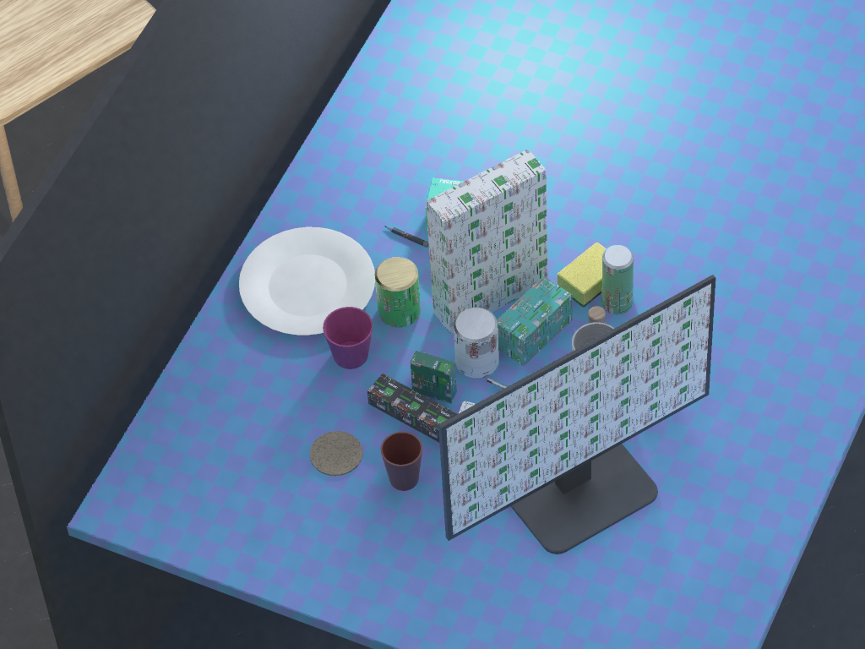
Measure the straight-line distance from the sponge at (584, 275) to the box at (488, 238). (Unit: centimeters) 23 cm.
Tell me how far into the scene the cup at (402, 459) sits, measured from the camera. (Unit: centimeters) 495 cm.
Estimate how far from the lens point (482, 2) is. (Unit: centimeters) 559 cm.
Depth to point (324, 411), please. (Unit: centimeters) 504 cm.
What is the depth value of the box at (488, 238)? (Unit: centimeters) 499 cm.
